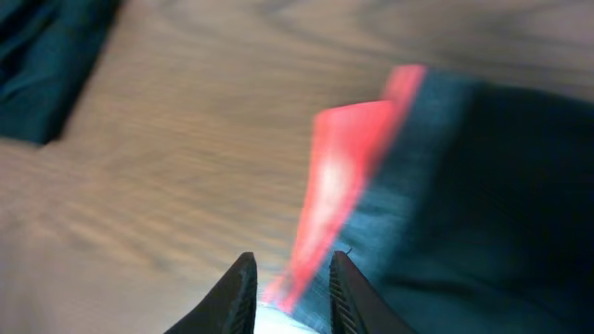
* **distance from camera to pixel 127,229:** 261 mm
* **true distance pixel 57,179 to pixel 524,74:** 417 mm
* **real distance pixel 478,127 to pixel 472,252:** 85 mm
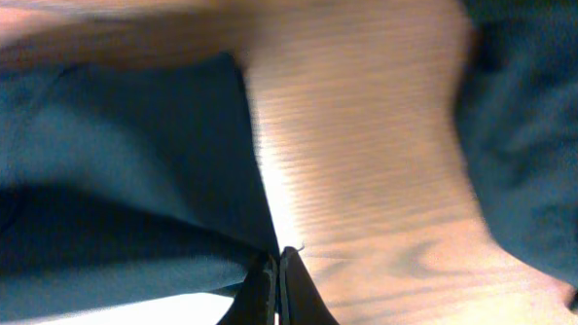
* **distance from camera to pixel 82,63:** 154 mm
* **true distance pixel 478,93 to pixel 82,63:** 230 mm
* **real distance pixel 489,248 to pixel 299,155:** 203 mm
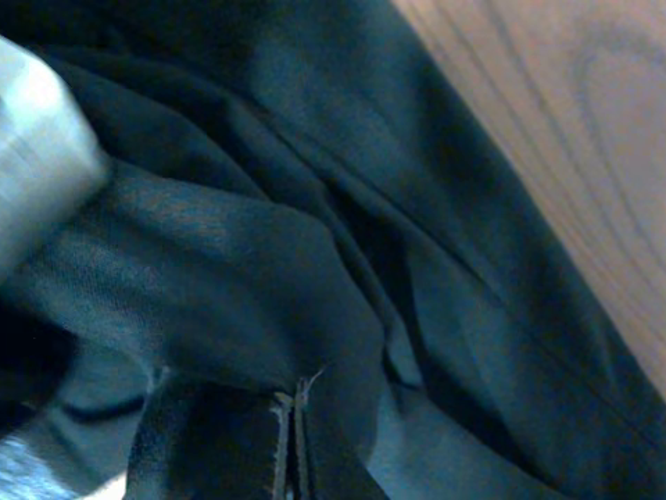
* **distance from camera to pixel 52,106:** 72 mm
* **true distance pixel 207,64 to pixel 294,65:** 34 mm
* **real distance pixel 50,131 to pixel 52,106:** 4 mm
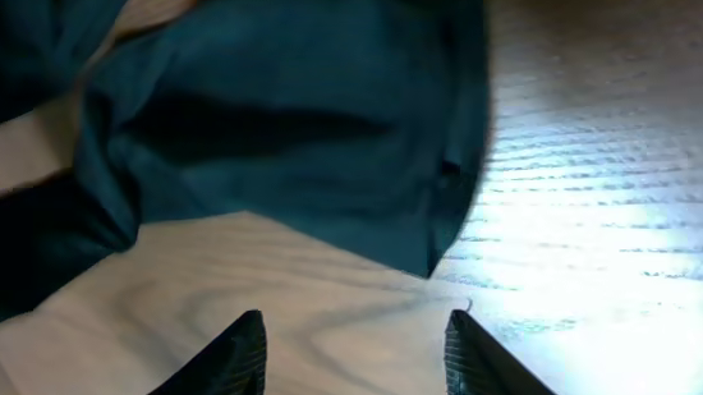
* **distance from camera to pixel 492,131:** 144 mm
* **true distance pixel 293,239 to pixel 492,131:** 117 mm
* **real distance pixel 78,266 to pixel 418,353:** 212 mm
